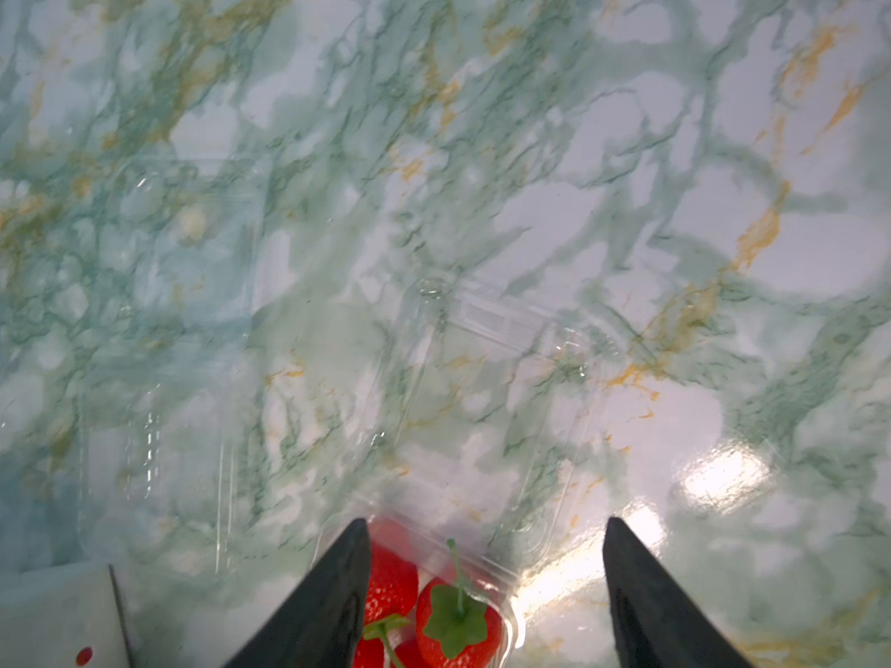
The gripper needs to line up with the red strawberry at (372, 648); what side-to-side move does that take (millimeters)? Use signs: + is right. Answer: -45
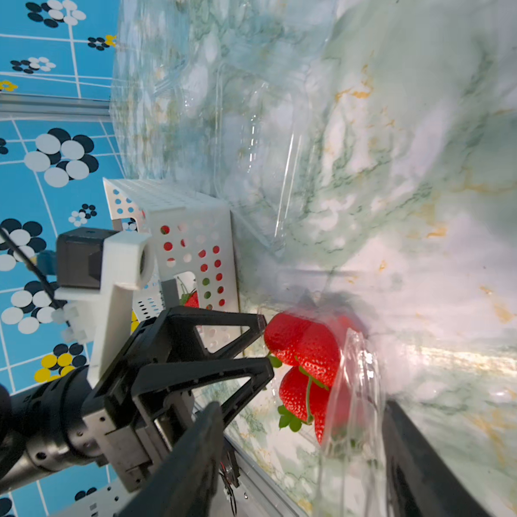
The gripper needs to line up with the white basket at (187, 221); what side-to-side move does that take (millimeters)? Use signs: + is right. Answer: -95
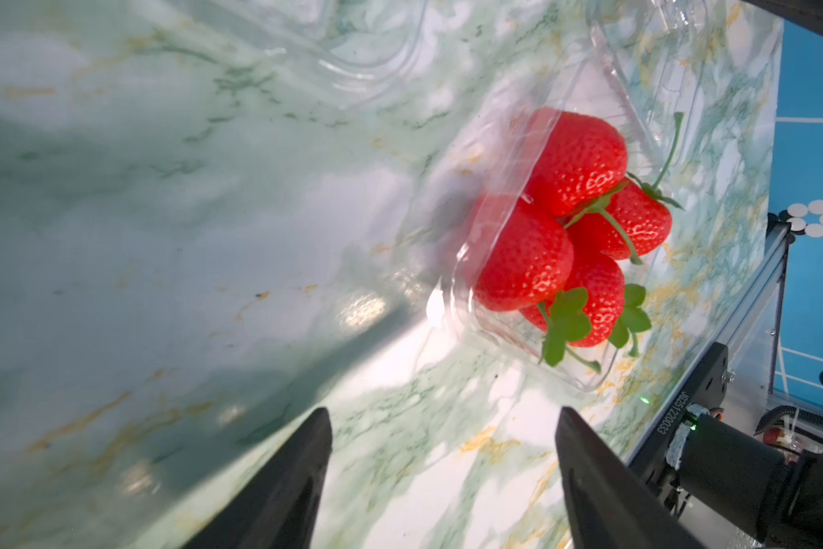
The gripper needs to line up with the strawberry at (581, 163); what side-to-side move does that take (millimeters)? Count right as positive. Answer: 52
